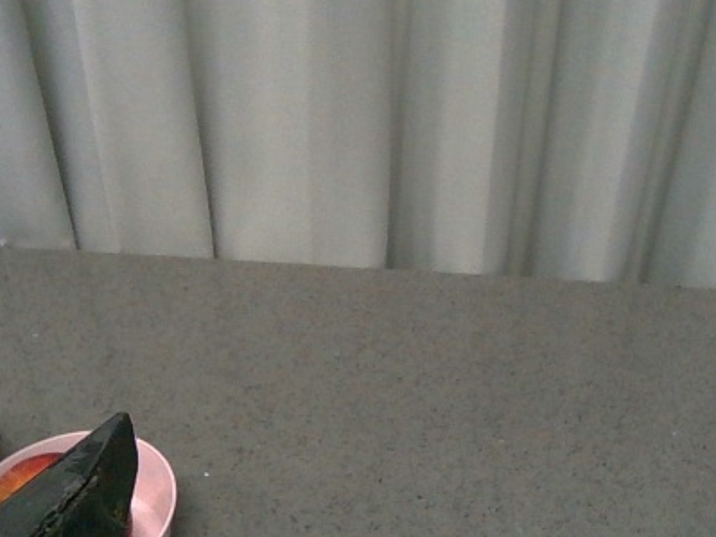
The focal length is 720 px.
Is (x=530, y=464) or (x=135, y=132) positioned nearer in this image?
(x=530, y=464)

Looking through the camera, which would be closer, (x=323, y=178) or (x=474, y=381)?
(x=474, y=381)

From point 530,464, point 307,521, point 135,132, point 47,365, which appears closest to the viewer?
point 307,521

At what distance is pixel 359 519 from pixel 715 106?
491 millimetres

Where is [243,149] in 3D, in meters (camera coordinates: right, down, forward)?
(-0.108, -0.112, 0.674)

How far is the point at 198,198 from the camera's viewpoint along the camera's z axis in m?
0.70

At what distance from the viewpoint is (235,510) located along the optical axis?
17.83 inches

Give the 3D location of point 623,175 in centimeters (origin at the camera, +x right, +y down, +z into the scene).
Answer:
(24.7, -8.7, 66.6)

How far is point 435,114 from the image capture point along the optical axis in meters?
0.65

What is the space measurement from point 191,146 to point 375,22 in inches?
8.08

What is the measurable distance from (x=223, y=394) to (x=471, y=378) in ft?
0.64

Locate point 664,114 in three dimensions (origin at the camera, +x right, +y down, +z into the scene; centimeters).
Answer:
(28.1, -14.2, 65.4)

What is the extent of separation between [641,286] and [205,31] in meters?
0.47

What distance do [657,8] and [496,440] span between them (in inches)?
14.85

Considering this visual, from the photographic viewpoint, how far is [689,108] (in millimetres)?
664

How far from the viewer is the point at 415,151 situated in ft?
2.23

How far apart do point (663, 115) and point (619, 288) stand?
16.5cm

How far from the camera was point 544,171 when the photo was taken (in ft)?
2.30

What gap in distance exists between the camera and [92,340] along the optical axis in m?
0.61

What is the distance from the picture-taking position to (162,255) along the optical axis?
2.402 ft

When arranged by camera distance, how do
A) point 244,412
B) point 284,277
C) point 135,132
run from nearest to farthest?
point 244,412
point 135,132
point 284,277

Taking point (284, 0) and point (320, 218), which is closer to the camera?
point (284, 0)

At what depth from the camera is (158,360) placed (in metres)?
0.58
